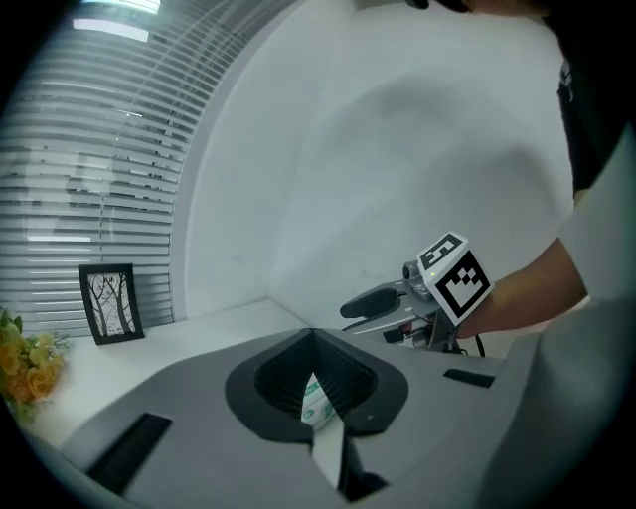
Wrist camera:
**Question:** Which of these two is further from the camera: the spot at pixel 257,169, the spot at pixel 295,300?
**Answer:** Looks like the spot at pixel 295,300.

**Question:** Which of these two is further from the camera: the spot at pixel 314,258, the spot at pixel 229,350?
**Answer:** Looks like the spot at pixel 314,258.

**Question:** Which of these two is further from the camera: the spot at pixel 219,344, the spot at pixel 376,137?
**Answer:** Looks like the spot at pixel 376,137.

